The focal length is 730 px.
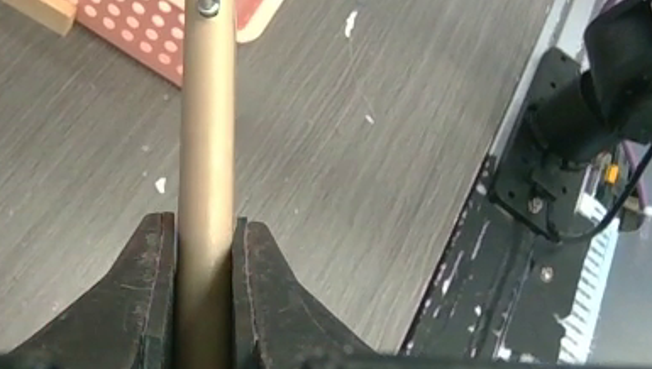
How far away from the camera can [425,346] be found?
0.515 m

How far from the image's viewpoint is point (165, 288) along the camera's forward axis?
0.107 m

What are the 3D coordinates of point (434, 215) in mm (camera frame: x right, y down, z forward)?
(78, 23, 569)

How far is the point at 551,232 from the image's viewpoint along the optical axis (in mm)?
605

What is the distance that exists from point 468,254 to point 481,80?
174 millimetres

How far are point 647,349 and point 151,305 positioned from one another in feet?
1.947

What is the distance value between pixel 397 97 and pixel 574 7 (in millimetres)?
273

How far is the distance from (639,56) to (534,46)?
184 mm

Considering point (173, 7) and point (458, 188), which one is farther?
point (458, 188)

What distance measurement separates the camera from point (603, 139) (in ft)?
2.000

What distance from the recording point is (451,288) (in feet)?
1.791

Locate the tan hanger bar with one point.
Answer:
[205, 129]

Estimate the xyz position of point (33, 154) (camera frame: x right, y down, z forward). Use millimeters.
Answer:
(-183, -18, 435)

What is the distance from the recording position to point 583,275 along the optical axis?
23.99 inches

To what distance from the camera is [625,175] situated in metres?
0.682

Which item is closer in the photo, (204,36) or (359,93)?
(204,36)

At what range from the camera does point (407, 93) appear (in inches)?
24.12

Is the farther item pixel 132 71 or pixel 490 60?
pixel 490 60
